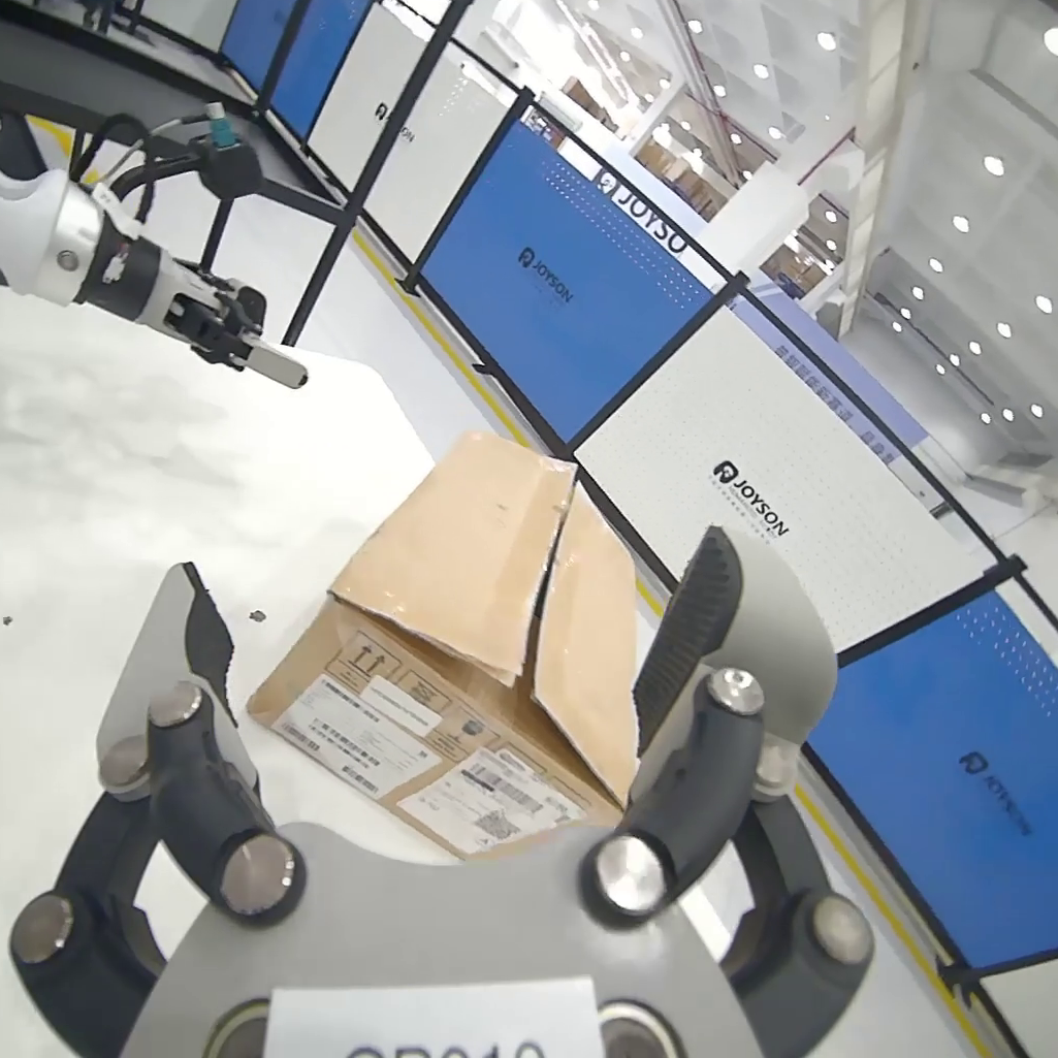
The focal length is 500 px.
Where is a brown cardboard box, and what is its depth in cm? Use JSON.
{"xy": [493, 727], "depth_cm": 30.1}
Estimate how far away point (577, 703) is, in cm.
34.2
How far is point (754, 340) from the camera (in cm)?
210.7
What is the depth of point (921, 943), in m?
1.884
